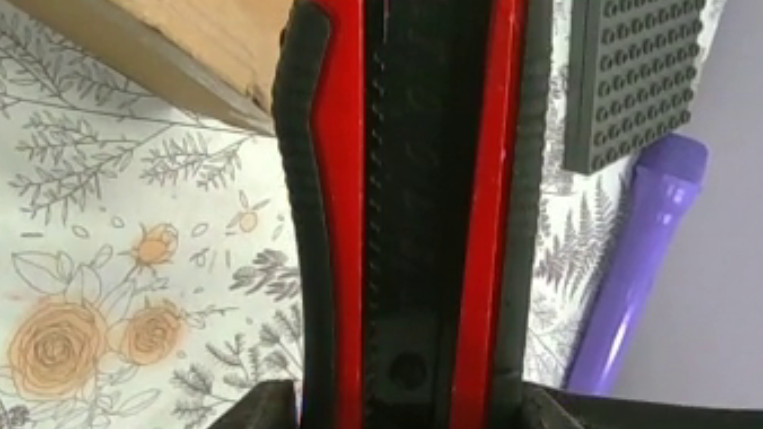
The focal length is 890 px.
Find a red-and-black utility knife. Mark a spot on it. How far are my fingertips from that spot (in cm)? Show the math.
Where the fingertips would meet: pixel (403, 406), depth ≈ 14.9 cm
Red-and-black utility knife: pixel (411, 86), depth ≈ 10.2 cm
Forward = object depth − fingertip depth = 10.2 − 14.9 = -4.7 cm
Right of the fingertips ≈ 0.1 cm
Down from the fingertips ≈ -4.2 cm
Total distance = √(forward² + right² + down²) = √((-4.7)² + 0.1² + (-4.2)²) = 6.3 cm
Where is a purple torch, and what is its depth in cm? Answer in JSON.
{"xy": [667, 177], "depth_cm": 62.3}
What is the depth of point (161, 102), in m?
0.338
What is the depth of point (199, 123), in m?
0.355
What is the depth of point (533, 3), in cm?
9.5
